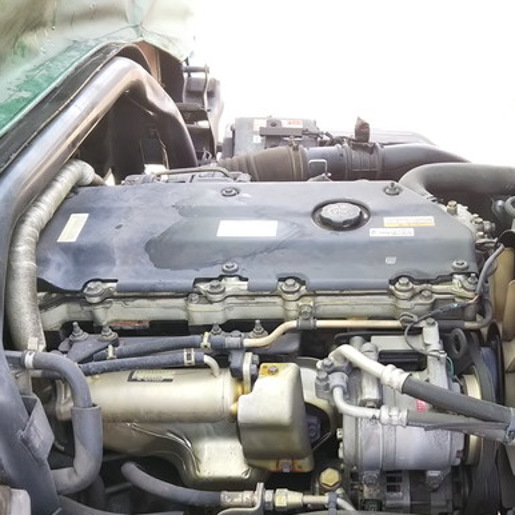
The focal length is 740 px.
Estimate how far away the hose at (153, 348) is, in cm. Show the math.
Edges: (94, 354), (201, 345)
True size: about 15.3 cm
Size in pixels = sqrt((201 - 94)^2 + (354 - 345)^2) = 107 px
Depth = focal length * true size / size in pixels = 740 * 15.3 / 107 = 105.8 cm
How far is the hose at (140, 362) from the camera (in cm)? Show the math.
Edges: (80, 364), (215, 360)
True size: about 18.9 cm
Size in pixels = sqrt((215 - 80)^2 + (364 - 360)^2) = 135 px
Depth = focal length * true size / size in pixels = 740 * 18.9 / 135 = 103.6 cm
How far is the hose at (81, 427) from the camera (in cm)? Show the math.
Edges: (34, 350), (85, 488)
True size: about 19.6 cm
Size in pixels = sqrt((85 - 34)^2 + (488 - 350)^2) = 147 px
Depth = focal length * true size / size in pixels = 740 * 19.6 / 147 = 98.7 cm
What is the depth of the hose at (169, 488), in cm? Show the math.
Edges: (121, 471), (220, 505)
True size: about 15.1 cm
Size in pixels = sqrt((220 - 121)^2 + (505 - 471)^2) = 105 px
Depth = focal length * true size / size in pixels = 740 * 15.1 / 105 = 106.4 cm
